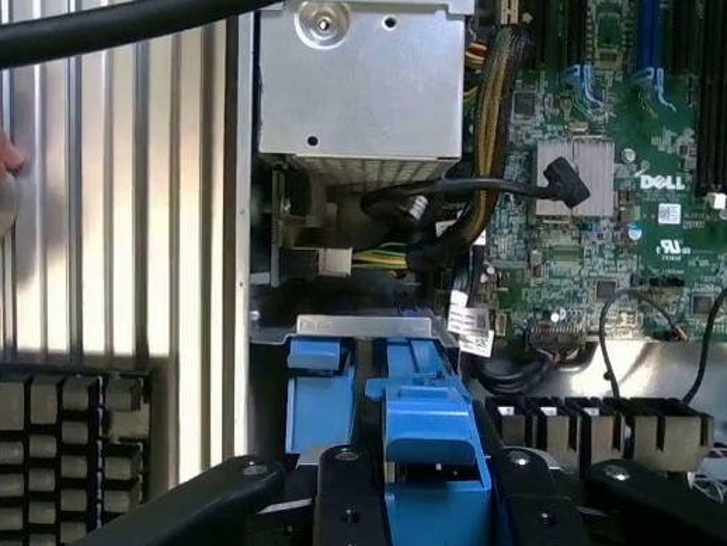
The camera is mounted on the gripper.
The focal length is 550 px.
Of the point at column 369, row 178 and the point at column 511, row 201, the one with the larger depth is the point at column 511, row 201.
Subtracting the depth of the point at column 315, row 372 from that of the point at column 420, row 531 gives -3 inches.
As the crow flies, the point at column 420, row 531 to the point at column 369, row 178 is 6 inches.
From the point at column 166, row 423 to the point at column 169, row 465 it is 1 inch.
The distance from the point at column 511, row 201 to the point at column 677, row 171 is 4 inches.
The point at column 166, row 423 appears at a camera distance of 14 inches.
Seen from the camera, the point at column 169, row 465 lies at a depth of 14 inches.
